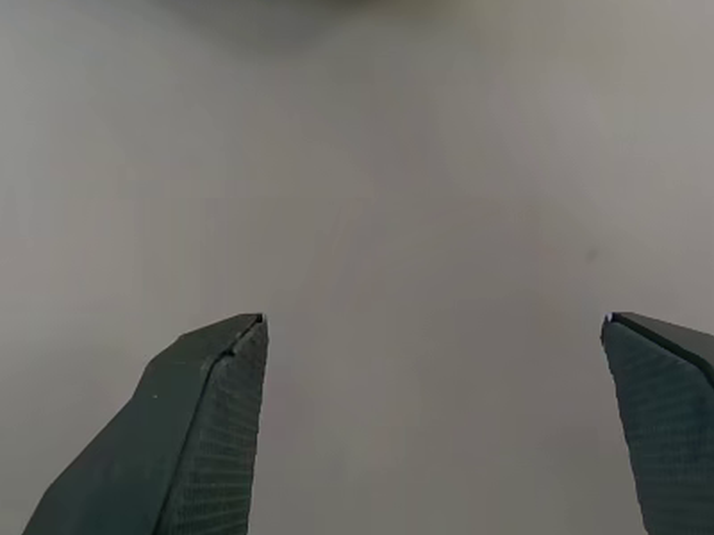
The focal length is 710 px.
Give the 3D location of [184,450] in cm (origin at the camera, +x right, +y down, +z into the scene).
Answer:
(-1.6, 1.7, 6.6)

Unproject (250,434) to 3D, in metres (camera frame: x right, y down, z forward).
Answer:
(-0.013, 0.021, 0.087)

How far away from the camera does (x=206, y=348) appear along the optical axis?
8.4cm

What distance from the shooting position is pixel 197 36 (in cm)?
17.7

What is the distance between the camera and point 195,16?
0.591 feet

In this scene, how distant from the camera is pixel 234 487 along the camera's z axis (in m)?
0.079

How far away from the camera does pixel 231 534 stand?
76mm

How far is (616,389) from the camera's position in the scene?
99 mm

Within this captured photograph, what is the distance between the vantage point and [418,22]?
0.684 ft

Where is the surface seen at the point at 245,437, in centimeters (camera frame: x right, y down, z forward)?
(-1.3, 2.1, 8.5)

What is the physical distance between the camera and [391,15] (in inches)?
8.10

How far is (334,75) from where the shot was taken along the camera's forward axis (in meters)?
0.185
